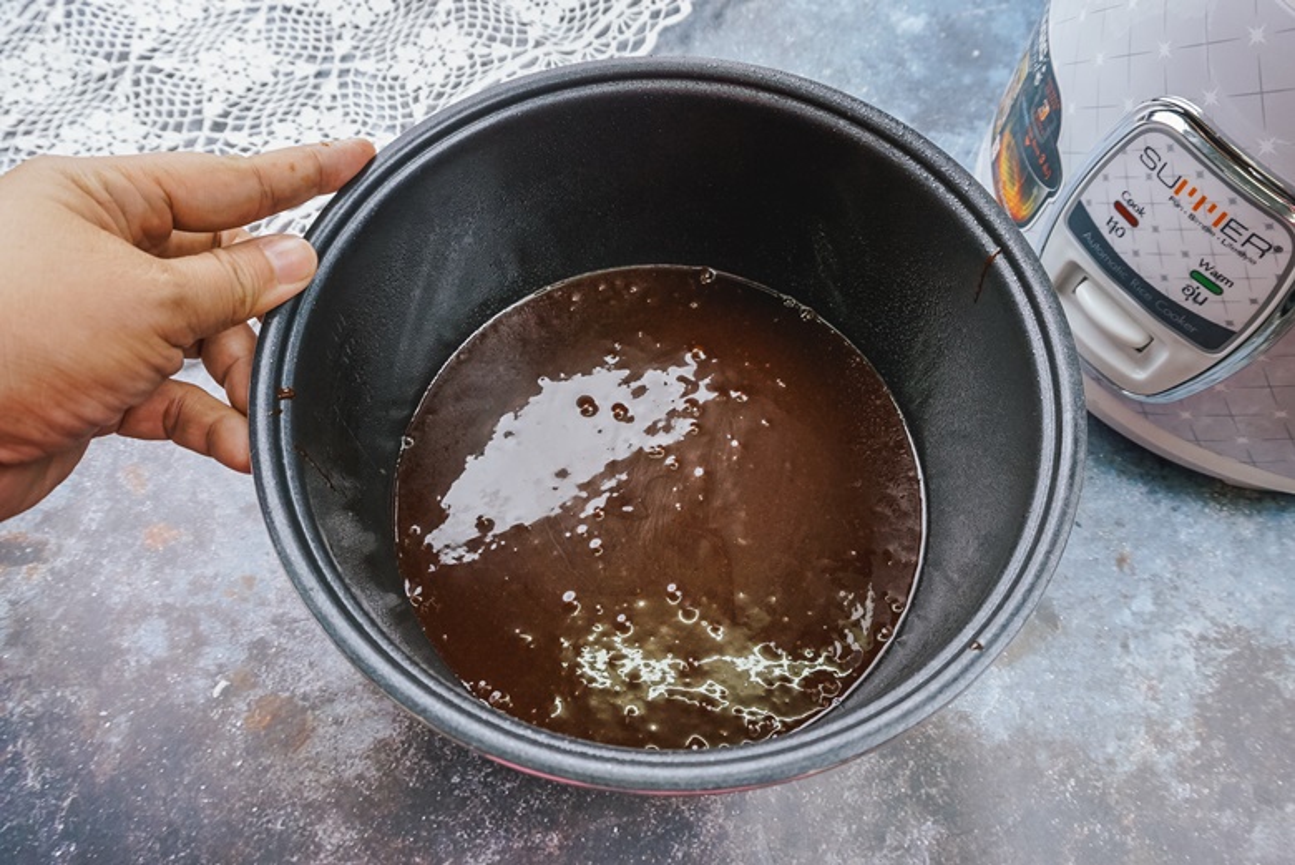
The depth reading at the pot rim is 36.0 centimeters.
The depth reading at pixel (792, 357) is 50.6 centimeters.
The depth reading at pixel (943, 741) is 47.7 centimeters.
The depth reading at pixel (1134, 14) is 41.9 centimeters.
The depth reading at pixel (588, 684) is 44.8 centimeters.
